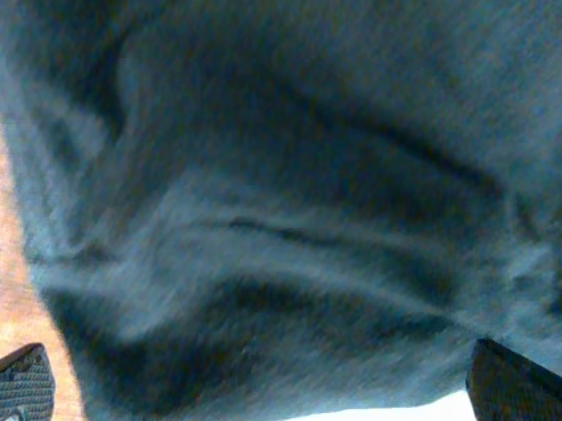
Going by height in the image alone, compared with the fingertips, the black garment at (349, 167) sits higher.
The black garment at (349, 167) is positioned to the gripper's right.
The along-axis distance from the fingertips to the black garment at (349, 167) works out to 21 mm.
